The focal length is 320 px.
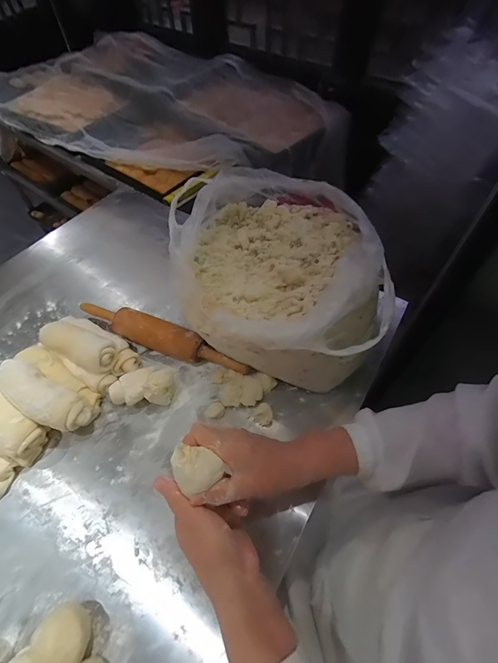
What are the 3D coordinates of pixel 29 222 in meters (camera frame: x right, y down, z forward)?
(-1.420, -0.706, 2.061)

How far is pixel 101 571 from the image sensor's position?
390 millimetres

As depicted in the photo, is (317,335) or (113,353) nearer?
(317,335)

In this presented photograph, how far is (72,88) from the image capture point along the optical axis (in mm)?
1139

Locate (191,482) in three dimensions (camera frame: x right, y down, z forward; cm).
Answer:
(-5.6, 14.7, 31.0)

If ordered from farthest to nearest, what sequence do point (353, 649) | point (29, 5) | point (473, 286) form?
1. point (29, 5)
2. point (473, 286)
3. point (353, 649)

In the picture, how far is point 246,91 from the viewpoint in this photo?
3.323 ft

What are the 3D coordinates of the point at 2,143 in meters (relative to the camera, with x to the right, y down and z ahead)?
(-1.229, -0.939, 1.591)

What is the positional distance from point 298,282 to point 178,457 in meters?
0.28

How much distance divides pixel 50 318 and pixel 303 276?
19.70 inches

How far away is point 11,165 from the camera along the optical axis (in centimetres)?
162.9

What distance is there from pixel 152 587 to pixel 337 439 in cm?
28.1

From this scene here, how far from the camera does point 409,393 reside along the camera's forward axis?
31.59 inches

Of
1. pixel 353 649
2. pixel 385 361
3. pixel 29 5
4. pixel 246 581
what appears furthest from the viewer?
pixel 29 5

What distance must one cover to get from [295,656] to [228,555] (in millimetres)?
93

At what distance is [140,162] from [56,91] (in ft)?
1.72

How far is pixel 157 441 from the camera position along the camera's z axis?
48.0 cm

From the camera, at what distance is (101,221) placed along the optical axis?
2.549ft

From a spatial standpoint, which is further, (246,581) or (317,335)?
(317,335)

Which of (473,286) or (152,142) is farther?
(152,142)

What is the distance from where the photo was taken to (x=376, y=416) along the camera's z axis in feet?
1.23

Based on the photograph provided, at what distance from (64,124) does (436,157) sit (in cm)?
112.0

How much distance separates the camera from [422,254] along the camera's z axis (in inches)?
36.61
